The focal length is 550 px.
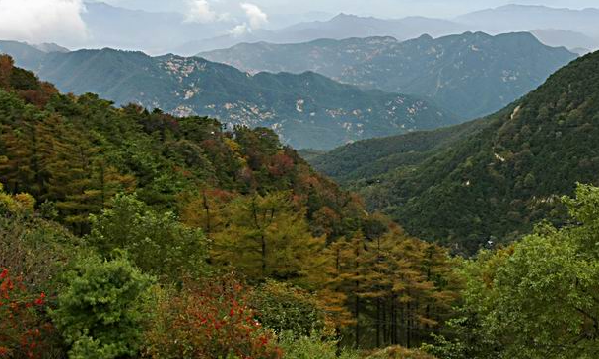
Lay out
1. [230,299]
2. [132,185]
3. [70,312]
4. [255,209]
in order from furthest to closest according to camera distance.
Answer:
[132,185], [255,209], [230,299], [70,312]

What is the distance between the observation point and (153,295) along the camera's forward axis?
387 inches

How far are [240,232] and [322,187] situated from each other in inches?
1441

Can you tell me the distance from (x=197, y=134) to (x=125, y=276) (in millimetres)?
45042

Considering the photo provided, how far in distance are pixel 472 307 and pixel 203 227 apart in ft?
38.4

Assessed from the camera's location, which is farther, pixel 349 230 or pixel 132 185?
pixel 349 230

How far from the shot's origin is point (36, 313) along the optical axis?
8499mm

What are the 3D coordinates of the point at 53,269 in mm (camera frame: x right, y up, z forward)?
(-3929, -1438, 9429)

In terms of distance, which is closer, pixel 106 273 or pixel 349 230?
pixel 106 273

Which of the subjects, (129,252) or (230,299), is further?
(129,252)

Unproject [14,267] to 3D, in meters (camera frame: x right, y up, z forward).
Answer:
(-4.36, -1.34, 9.08)

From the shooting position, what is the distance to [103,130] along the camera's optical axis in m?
40.4

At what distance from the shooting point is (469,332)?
10.7 meters

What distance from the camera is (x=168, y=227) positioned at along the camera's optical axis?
717 inches

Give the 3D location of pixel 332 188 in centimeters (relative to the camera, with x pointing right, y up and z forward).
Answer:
(387, -99, 6221)

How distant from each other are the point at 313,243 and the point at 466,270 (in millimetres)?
10488

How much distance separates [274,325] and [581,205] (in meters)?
9.21

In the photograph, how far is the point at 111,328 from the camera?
806 centimetres

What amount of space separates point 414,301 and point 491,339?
1500 cm

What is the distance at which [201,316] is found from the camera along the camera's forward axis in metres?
8.14

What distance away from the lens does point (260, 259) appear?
22.1 meters

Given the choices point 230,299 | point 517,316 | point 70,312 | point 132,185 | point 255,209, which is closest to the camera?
point 70,312

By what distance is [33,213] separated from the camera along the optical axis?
1944 cm
